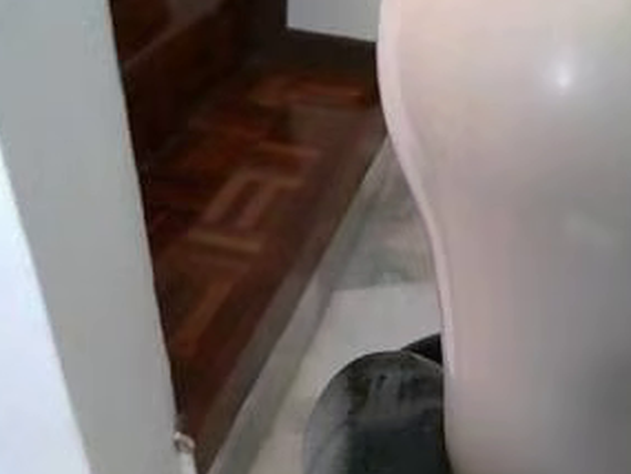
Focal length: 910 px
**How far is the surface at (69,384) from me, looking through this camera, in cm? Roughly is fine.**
68

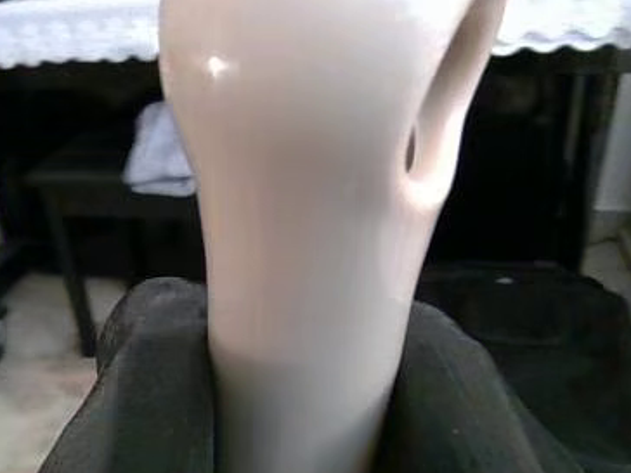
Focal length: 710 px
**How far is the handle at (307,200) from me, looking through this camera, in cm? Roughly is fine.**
6

